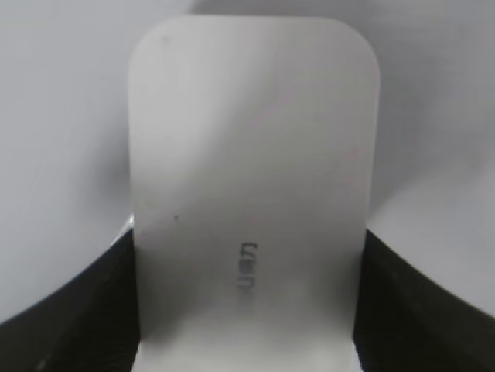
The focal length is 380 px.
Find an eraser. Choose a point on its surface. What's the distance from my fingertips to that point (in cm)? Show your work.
Where the fingertips would meet: pixel (245, 251), depth ≈ 12.1 cm
Eraser: pixel (247, 155), depth ≈ 9.4 cm
Ahead = object depth - fingertip depth = 9.4 - 12.1 = -2.7 cm
Right of the fingertips ≈ 0.1 cm
Down from the fingertips ≈ -3.0 cm
Distance = sqrt(ahead^2 + right^2 + down^2) = sqrt((-2.7)^2 + 0.1^2 + (-3.0)^2) = 4.0 cm
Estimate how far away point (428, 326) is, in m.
0.07
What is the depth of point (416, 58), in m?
0.14
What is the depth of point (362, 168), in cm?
9.4
